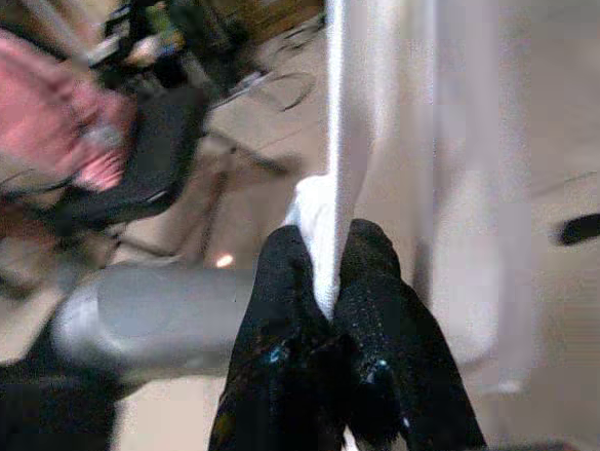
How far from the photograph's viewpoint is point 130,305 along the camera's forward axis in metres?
0.306

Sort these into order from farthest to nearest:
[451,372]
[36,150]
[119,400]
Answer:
[36,150]
[119,400]
[451,372]

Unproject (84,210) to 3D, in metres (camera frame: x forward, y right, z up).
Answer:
(0.923, -0.479, 0.035)

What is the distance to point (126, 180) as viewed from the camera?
3.006ft

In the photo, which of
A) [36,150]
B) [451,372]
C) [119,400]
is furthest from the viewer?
[36,150]

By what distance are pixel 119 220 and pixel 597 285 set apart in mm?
972

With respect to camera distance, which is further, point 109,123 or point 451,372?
point 109,123

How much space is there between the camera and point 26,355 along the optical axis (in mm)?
302

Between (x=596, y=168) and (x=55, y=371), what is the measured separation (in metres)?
1.046

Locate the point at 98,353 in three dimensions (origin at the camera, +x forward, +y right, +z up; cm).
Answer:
(29.4, -14.1, -9.0)

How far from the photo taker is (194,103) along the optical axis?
97.6 cm

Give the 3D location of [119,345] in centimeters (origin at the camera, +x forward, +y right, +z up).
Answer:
(29.6, -12.8, -8.5)

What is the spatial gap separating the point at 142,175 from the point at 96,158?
10.8 centimetres

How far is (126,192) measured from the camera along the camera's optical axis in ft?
2.919

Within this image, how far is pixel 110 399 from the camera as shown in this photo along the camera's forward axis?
0.300 m

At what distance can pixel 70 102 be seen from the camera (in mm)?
881

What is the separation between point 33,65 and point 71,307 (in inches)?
30.70

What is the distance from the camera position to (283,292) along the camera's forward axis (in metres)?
0.066

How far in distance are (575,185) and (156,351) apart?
93.1 cm

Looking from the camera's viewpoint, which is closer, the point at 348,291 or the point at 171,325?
the point at 348,291

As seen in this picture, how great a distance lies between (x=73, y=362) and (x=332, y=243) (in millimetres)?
292

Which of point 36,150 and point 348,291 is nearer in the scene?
point 348,291

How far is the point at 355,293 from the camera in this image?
64 mm
